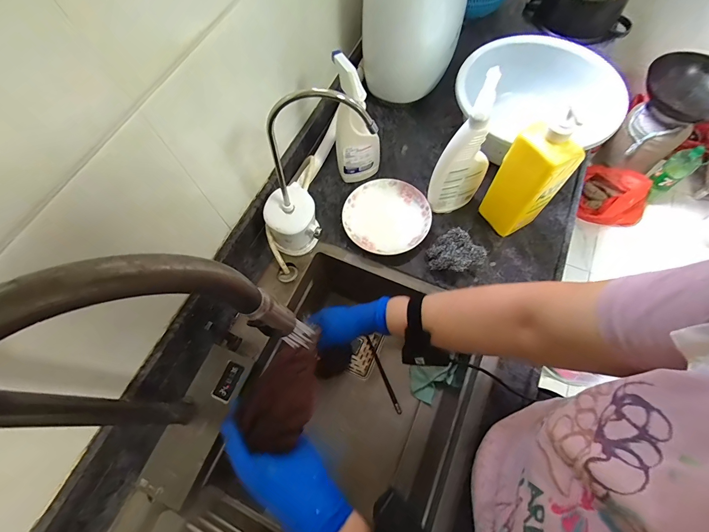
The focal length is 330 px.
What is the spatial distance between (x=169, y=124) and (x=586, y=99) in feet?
2.687

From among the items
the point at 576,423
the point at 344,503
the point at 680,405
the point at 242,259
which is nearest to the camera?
the point at 680,405

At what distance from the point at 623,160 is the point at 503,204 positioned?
1.260 m

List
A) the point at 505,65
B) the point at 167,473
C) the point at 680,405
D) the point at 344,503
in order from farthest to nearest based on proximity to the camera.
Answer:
the point at 505,65 → the point at 167,473 → the point at 344,503 → the point at 680,405

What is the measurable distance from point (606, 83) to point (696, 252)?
1.263 m

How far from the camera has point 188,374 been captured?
1.941 ft

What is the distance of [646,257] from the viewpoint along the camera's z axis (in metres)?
1.445

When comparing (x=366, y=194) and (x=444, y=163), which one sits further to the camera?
(x=366, y=194)

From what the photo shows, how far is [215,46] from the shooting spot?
1.441 feet

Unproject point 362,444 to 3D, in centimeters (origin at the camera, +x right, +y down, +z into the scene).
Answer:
(1.7, 37.4, 69.9)

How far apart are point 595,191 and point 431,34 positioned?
1221 mm

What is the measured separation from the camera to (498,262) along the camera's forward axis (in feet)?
2.097

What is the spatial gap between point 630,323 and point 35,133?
22.22 inches

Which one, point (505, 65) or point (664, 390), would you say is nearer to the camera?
point (664, 390)

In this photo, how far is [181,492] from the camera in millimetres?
460

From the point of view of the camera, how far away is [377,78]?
77.5 centimetres

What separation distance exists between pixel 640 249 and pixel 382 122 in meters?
1.361

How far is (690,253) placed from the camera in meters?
1.439

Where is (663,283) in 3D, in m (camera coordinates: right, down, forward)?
(0.244, 0.014, 0.263)

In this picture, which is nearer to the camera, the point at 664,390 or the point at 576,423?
the point at 664,390

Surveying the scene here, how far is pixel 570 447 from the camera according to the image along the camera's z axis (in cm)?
24.0

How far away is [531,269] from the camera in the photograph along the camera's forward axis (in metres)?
0.629

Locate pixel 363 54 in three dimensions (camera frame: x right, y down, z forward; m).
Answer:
(0.019, -0.470, 0.741)
